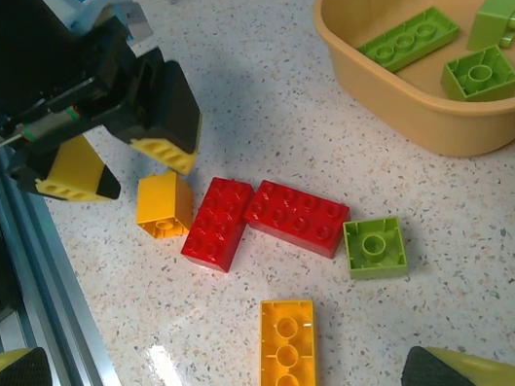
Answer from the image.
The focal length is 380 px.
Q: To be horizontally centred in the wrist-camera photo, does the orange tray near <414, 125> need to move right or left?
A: left
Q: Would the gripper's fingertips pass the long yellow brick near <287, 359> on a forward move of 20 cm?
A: yes
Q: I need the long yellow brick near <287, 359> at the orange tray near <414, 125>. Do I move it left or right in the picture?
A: right
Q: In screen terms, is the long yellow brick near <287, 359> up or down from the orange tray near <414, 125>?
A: down
